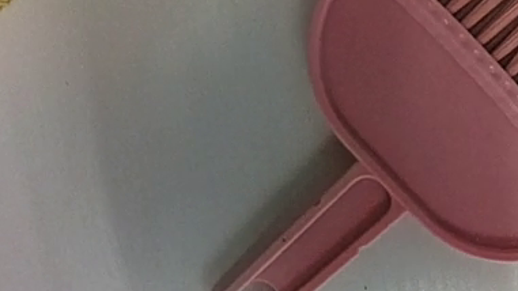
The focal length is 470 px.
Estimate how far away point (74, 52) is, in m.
0.16
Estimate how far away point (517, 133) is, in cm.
14.2
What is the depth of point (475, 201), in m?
0.15
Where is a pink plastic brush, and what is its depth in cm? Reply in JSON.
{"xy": [498, 76], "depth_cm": 13.7}
